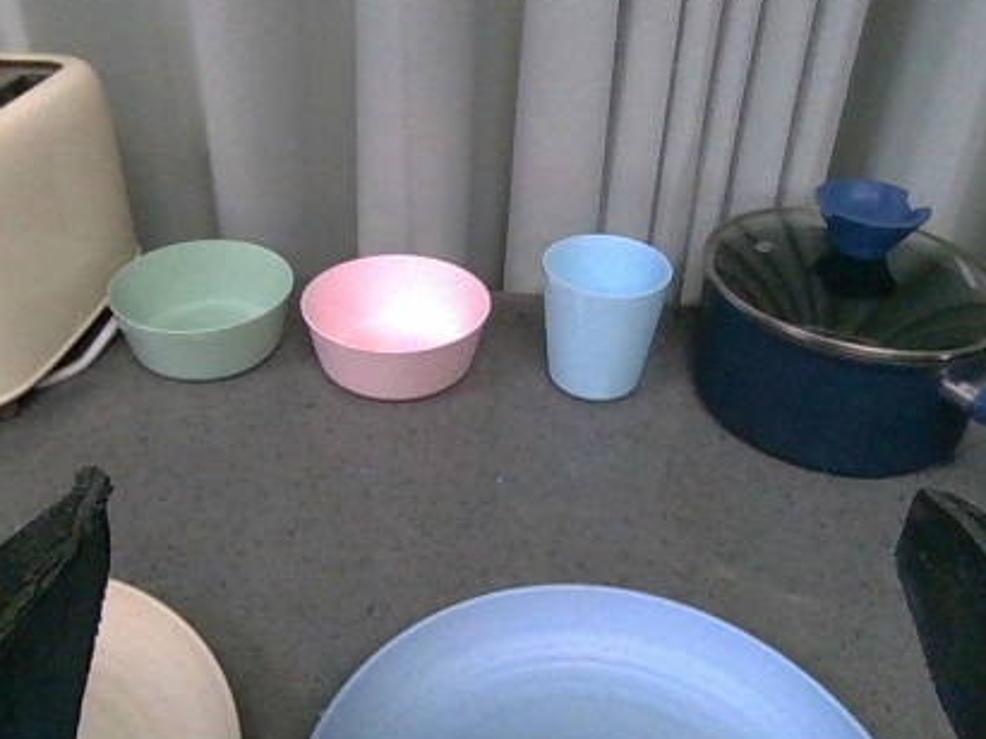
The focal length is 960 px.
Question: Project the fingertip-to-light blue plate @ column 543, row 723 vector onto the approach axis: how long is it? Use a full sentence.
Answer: Only counting the approach direction, the light blue plate @ column 543, row 723 is forward of the fingertip plane by 17.4 centimeters.

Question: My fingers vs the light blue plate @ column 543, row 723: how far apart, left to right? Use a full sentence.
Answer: Measured sideways from the fingers, the position of the light blue plate @ column 543, row 723 is 4.2 centimeters right.

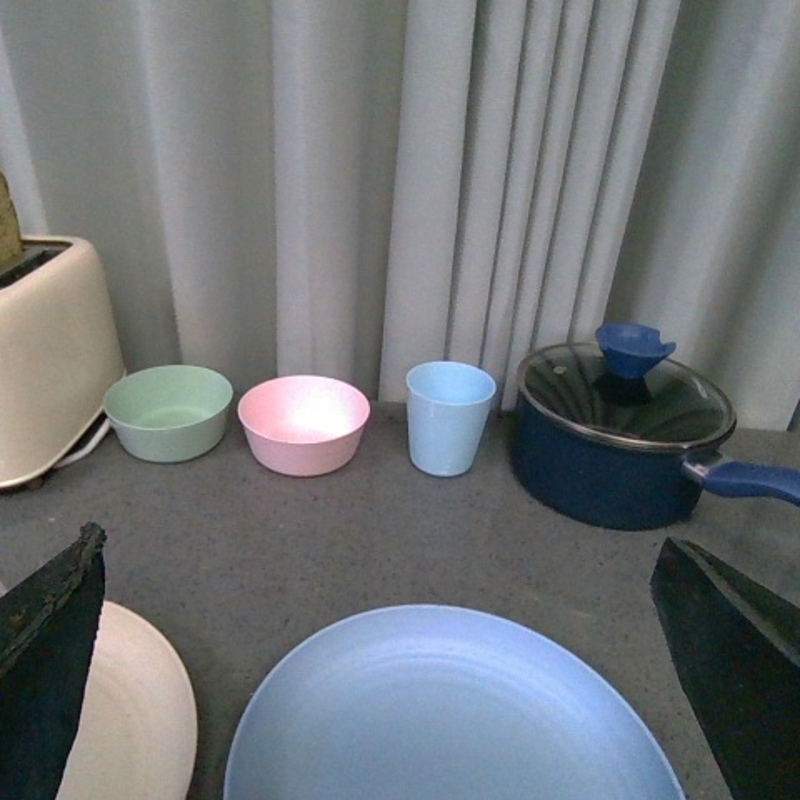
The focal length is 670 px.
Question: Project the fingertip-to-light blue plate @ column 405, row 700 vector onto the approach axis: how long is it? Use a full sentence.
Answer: Only counting the approach direction, the light blue plate @ column 405, row 700 is forward of the fingertip plane by 17.3 centimeters.

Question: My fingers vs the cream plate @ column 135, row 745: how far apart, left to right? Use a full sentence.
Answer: Measured sideways from the fingers, the position of the cream plate @ column 135, row 745 is 10.6 centimeters left.

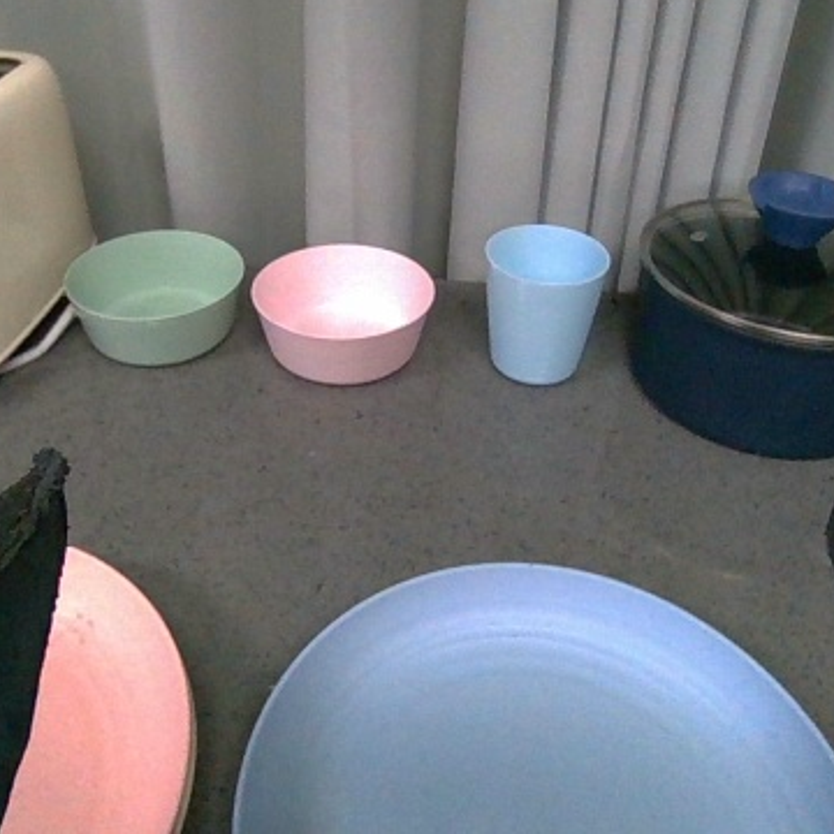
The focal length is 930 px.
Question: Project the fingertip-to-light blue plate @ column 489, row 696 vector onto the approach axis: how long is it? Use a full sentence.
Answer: Only counting the approach direction, the light blue plate @ column 489, row 696 is forward of the fingertip plane by 17.3 centimeters.

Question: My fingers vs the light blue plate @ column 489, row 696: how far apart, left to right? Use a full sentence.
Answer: Measured sideways from the fingers, the position of the light blue plate @ column 489, row 696 is 4.4 centimeters right.

